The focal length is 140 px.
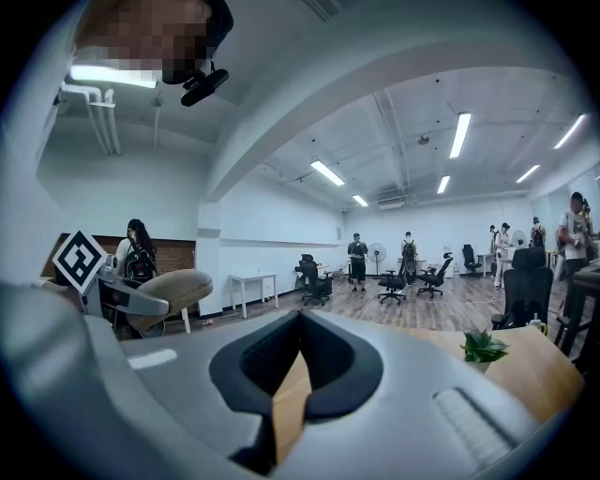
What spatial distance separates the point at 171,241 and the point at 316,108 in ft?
8.94

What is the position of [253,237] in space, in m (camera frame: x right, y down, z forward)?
(-1.046, -0.031, 3.055)

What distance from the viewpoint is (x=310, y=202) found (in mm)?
4658

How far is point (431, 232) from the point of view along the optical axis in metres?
3.99

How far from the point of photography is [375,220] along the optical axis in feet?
17.93

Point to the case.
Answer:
(169, 291)

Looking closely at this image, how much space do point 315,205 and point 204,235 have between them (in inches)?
142.71

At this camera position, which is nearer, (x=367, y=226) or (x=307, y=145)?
(x=307, y=145)

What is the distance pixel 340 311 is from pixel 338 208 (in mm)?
4532

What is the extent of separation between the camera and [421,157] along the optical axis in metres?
2.84

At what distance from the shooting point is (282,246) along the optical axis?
374.3cm

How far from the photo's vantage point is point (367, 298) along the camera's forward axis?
9.975ft

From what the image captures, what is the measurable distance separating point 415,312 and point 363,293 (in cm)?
154.0

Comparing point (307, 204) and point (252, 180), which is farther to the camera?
point (307, 204)

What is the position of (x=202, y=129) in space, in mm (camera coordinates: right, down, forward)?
(-1687, -1895, 1779)

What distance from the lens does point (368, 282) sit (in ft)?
14.78

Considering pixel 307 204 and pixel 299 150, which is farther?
pixel 307 204

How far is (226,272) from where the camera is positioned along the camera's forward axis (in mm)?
2577
